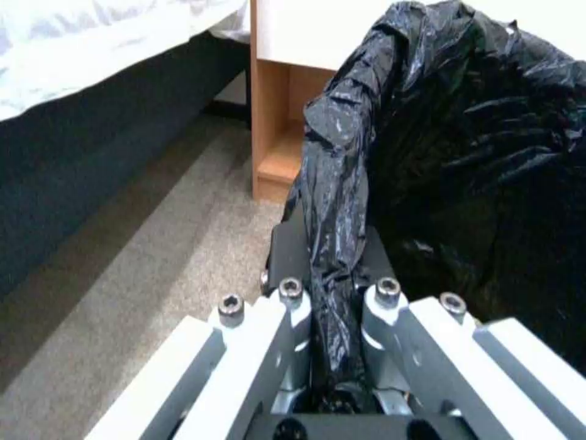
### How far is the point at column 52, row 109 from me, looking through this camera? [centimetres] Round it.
Its depth is about 33 cm.

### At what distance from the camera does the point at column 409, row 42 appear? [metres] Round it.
It's roughly 0.14 m from the lens.

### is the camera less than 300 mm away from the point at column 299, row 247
Yes

